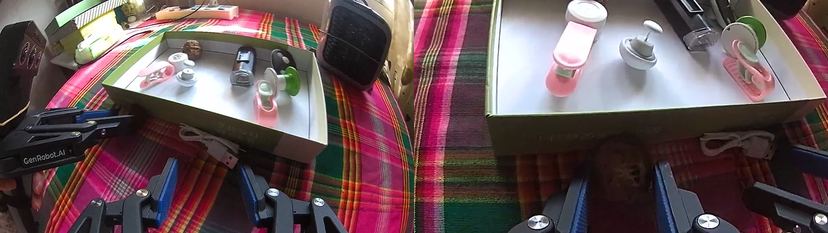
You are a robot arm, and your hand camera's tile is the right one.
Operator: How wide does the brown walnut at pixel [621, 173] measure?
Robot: About 1 inch, judging by the image.
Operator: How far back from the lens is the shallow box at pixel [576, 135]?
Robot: The shallow box at pixel [576, 135] sits about 5 inches away.
